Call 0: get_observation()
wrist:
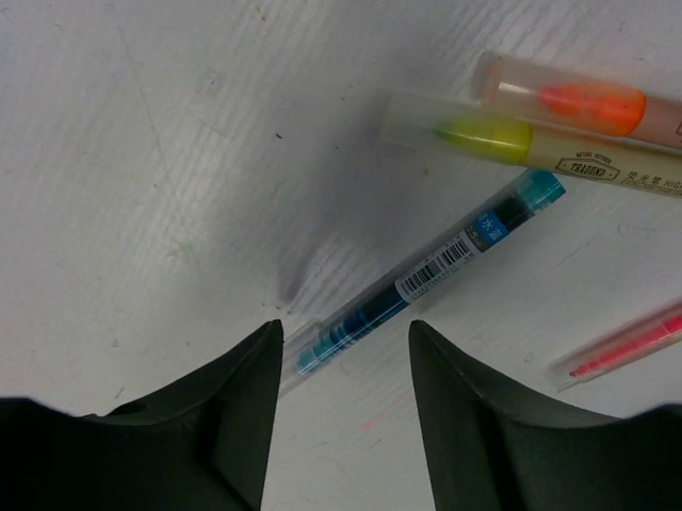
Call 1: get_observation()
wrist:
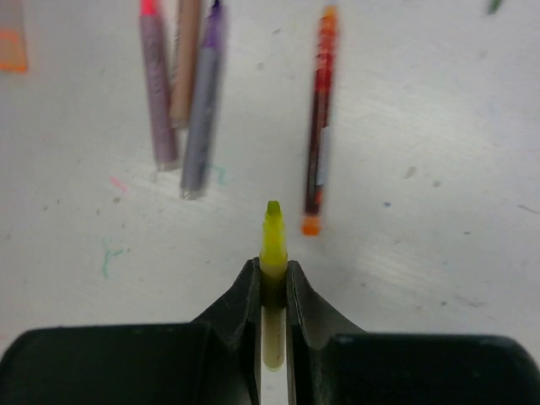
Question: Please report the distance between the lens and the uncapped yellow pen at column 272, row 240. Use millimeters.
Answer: Roughly 128 mm

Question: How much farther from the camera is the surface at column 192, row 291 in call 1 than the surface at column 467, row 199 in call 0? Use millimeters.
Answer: 76 mm

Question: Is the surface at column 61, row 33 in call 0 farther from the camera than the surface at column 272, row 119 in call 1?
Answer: No

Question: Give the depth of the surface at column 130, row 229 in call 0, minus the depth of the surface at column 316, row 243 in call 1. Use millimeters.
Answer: -47 mm

